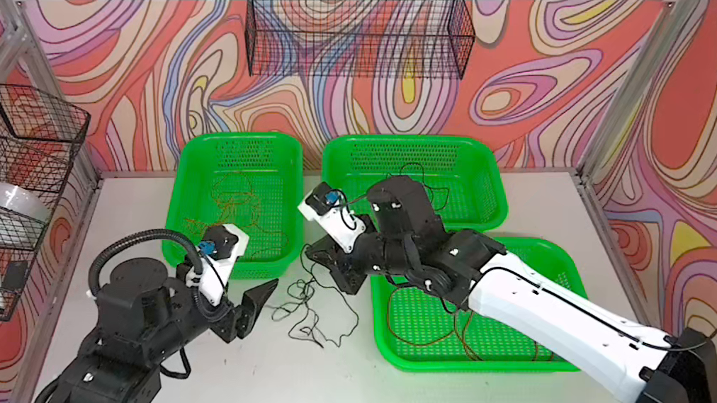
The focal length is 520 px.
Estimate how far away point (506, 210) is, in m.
1.058
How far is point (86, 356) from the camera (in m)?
0.527
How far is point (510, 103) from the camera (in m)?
1.156
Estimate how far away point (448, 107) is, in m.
1.166
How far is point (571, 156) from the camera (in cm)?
127.7
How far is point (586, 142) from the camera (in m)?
1.246
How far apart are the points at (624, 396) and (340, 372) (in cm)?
51.8
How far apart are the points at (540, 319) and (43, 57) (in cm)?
100.4
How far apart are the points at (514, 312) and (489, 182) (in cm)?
62.0
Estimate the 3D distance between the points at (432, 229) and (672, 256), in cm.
67.1
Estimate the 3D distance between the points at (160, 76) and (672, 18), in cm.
99.8
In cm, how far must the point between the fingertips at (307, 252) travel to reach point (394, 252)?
17.3
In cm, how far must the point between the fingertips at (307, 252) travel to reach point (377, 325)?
19.8
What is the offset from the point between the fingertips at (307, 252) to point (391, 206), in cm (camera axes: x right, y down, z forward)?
10.1, -6.3, -17.5
